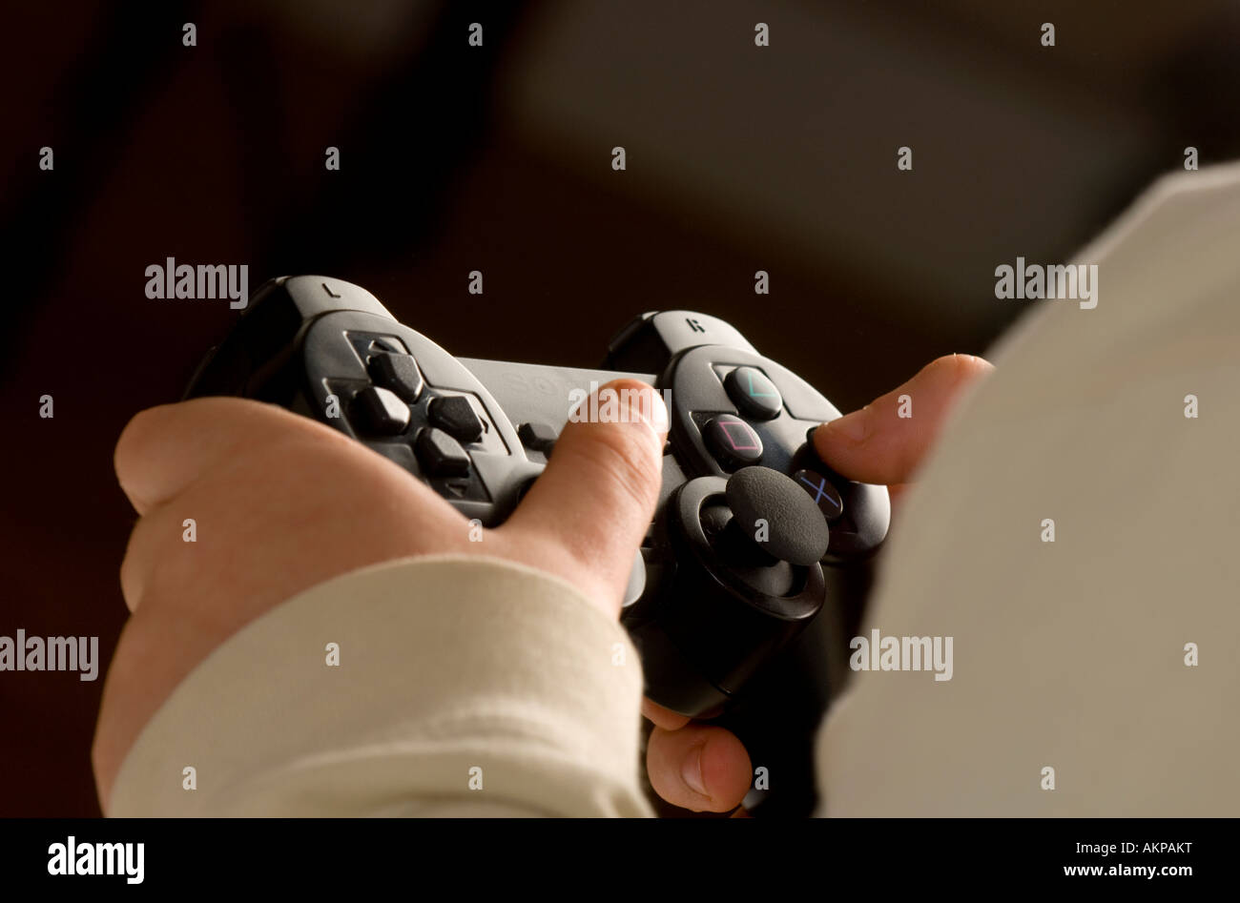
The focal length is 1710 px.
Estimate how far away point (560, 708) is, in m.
0.25
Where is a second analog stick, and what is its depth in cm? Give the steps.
Pixel: (777, 515)
Endpoints: (732, 475), (821, 556)
Span in the image = sqrt((821 - 732)^2 + (556 - 475)^2) = 120 px
Real span ≈ 2.4 cm
Depth = focal length * real span / span in the image = 1710 * 2.4 / 120 = 34.2 cm
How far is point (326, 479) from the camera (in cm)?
27.1
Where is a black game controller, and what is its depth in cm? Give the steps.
Pixel: (712, 523)
Endpoints: (260, 291), (856, 623)
Span in the image = sqrt((856 - 260)^2 + (623 - 291)^2) = 682 px
Real span ≈ 13.5 cm
Depth = focal length * real span / span in the image = 1710 * 13.5 / 682 = 33.8 cm
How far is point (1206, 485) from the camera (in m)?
0.21
